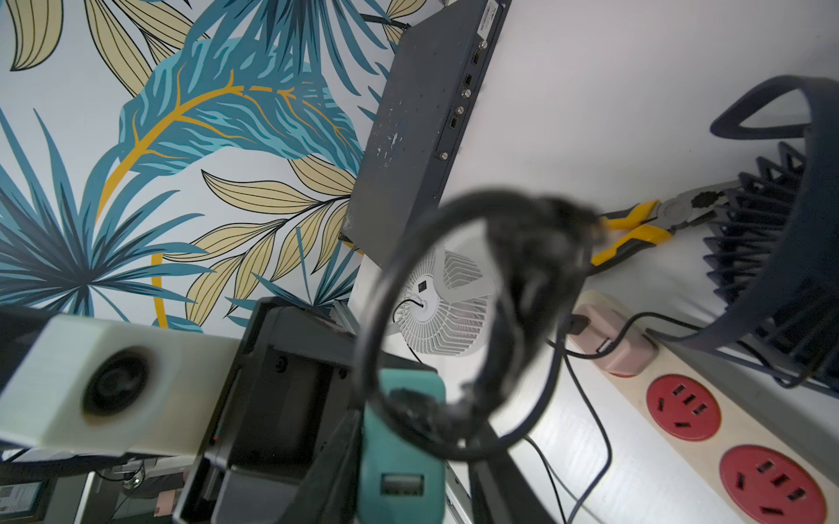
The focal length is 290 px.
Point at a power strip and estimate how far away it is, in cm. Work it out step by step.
Pixel: (758, 488)
Endpoints: (697, 474), (747, 412)
Span in the image = √((747 − 697)² + (474 − 412)²) = 80 px
Actual span ≈ 4.6 cm
Depth = focal length × actual span / span in the image = 290 × 4.6 / 80 = 16.7 cm
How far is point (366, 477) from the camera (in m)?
0.079
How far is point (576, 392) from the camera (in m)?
0.270
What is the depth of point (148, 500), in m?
0.764
